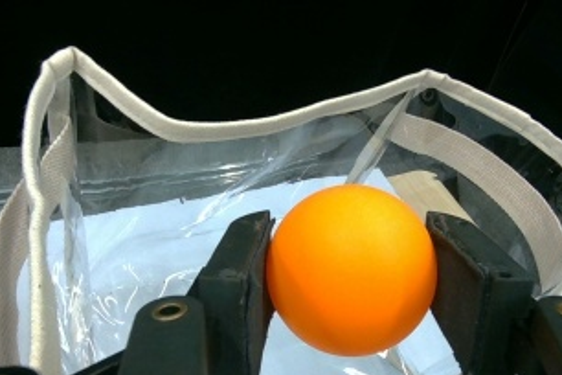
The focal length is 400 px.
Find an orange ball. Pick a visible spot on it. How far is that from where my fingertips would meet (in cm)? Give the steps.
Where the fingertips would meet: pixel (346, 243), depth ~ 11.2 cm
Orange ball: pixel (351, 265), depth ~ 8.2 cm
Forward = object depth - fingertip depth = 8.2 - 11.2 = -3.0 cm
Right of the fingertips ~ -0.1 cm
Down from the fingertips ~ 0.3 cm
Distance = sqrt(forward**2 + right**2 + down**2) = sqrt((-3.0)**2 + (-0.1)**2 + 0.3**2) = 3.0 cm
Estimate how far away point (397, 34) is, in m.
1.228
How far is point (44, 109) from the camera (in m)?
0.153
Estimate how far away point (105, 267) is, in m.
0.337
